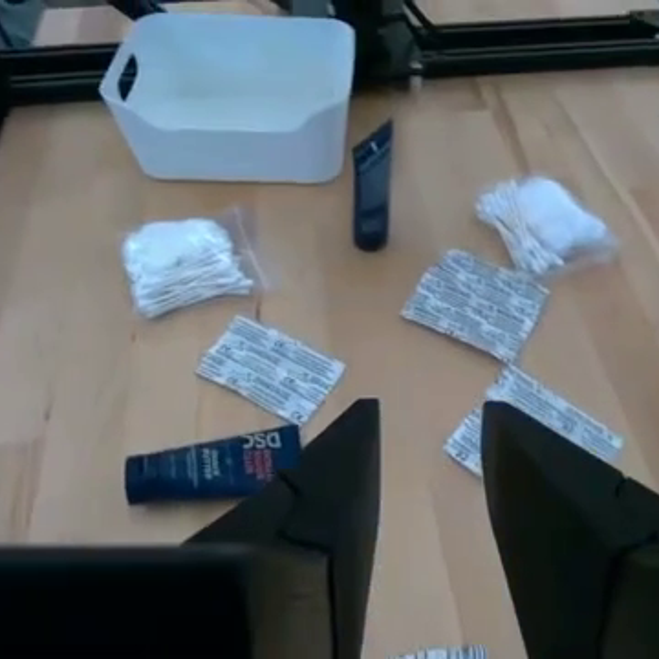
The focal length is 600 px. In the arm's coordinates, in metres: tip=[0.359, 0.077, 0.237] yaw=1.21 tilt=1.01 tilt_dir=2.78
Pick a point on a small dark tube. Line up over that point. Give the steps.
Small dark tube: pixel (224, 467)
Where the gripper would land: (398, 655)
Gap right in the image ≈ -0.101 m
Gap up in the image ≈ 0.095 m
Image right, in the arm's axes = (cos(yaw), sin(yaw)) = (cos(1.21), sin(1.21)) = (0.353, 0.936)
Image up, in the arm's axes = (-sin(yaw), cos(yaw)) = (-0.936, 0.353)
Move = gap right * image right + gap up * image up = -0.101 * (0.353, 0.936) + 0.095 * (-0.936, 0.353) = (-0.125, -0.061) m
New position = tip + move = (0.359, 0.077) + (-0.125, -0.061) = (0.234, 0.016) m
Distance to move = sqrt((-0.125)^2 + (-0.061)^2) = 0.139 m
Lined up before the move (within 0.02 m)? 0.139 >= 0.02, so no
